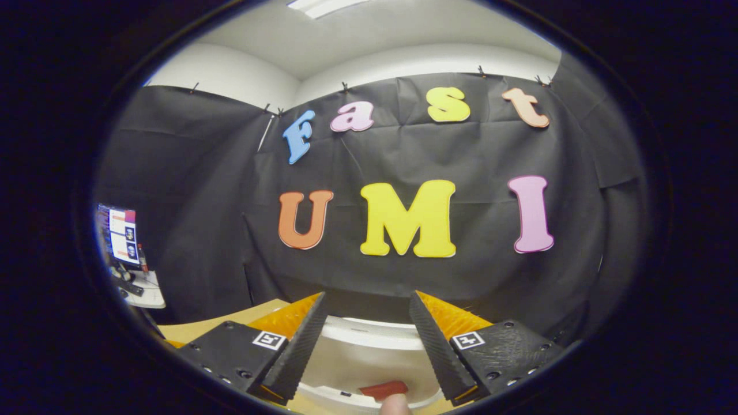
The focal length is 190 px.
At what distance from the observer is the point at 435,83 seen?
0.639 meters

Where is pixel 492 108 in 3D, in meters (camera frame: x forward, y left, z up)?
(0.518, -0.519, 0.507)

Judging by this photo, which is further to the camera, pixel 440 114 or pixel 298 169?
pixel 298 169

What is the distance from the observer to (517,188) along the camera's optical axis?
46.5 cm

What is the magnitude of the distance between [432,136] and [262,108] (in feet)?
4.208

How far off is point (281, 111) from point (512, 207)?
1.529 metres

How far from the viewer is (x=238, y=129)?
873mm

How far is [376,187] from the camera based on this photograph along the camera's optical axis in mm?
679

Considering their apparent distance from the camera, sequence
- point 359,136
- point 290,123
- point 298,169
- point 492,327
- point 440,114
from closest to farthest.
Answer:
point 492,327 → point 440,114 → point 359,136 → point 298,169 → point 290,123

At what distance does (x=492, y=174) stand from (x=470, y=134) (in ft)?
0.671

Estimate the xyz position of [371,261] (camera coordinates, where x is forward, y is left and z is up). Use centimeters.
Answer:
(65.2, -0.4, -20.3)

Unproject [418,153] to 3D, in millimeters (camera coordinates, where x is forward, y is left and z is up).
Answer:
(643, -183, 256)

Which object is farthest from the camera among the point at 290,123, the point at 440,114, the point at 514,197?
the point at 290,123

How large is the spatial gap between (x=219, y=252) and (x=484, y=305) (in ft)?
4.196

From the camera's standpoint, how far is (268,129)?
3.414 feet

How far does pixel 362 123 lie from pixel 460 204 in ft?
1.951

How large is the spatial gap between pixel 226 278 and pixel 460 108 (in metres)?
1.539

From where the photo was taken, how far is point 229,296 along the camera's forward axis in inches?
28.59

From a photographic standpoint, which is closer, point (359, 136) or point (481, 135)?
point (481, 135)

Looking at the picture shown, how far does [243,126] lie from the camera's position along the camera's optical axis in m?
0.894

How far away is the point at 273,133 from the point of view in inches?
39.51

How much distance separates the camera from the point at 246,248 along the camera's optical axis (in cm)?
88.0

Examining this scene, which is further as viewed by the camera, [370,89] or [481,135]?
[370,89]
